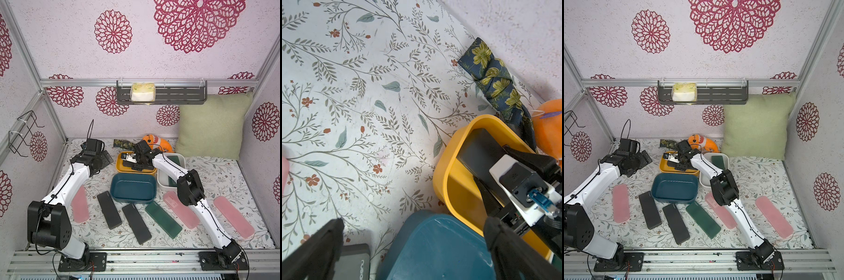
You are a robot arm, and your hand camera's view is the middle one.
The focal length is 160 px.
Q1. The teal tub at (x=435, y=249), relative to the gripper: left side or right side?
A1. Hmm, right.

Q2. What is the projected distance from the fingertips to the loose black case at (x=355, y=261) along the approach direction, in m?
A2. Something like 0.051 meters.

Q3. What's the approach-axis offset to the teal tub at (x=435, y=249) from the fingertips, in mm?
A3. Approximately 91 millimeters.

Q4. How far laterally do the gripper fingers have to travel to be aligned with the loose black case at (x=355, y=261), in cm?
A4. 8.1 centimeters left.

